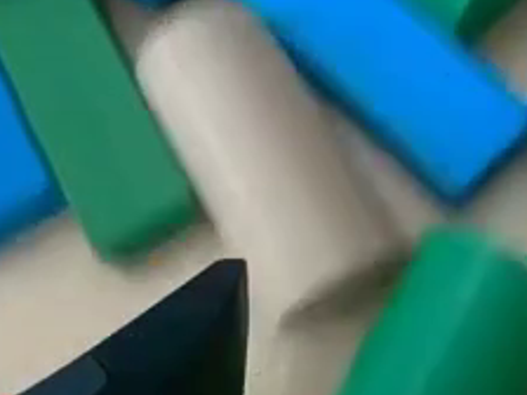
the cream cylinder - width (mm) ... 29
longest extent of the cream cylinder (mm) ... 66
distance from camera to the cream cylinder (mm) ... 138
